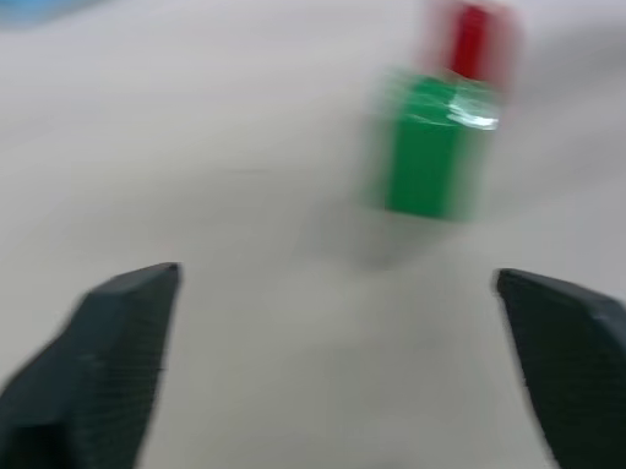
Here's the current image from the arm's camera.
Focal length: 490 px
Judging by eye, the spot at column 531, row 278 is nine centimetres from the camera.
Measured from the camera, the spot at column 392, row 167 is eighteen centimetres away.
The spot at column 401, row 173 sits eighteen centimetres from the camera.
